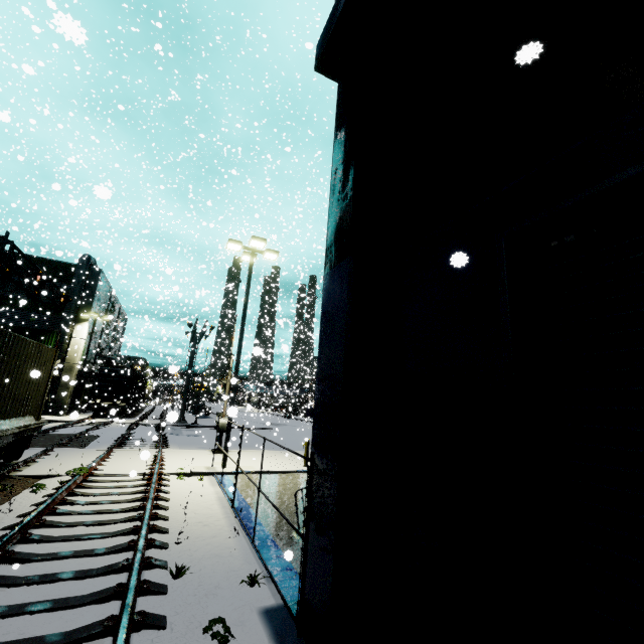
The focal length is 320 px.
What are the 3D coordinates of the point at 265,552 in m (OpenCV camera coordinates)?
(-1.11, 4.53, 6.31)

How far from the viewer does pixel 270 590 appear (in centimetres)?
512

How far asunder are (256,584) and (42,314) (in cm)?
3709

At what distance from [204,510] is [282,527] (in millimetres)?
2321

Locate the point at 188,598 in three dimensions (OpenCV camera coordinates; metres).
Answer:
(-1.95, 4.04, 4.71)

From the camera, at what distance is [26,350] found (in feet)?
32.6

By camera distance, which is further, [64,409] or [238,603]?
[64,409]

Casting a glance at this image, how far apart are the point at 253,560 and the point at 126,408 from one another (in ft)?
113

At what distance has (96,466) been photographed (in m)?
11.7

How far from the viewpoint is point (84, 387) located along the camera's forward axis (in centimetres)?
3694

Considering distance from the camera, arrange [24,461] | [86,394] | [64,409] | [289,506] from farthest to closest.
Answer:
1. [86,394]
2. [64,409]
3. [24,461]
4. [289,506]

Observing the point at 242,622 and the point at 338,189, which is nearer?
the point at 242,622

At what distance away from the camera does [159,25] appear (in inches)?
301

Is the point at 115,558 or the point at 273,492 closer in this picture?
the point at 115,558

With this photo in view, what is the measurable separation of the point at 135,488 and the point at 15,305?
32.1m

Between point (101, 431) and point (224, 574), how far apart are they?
22910 millimetres

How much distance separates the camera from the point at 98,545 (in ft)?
19.6

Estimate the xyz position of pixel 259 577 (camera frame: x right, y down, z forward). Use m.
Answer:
(-1.07, 4.34, 5.47)

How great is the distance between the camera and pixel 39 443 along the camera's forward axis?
53.2ft

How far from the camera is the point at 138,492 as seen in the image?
9109 mm

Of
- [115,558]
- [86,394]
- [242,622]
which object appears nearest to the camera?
[242,622]

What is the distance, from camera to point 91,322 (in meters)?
34.5

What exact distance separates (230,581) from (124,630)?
2.14 meters
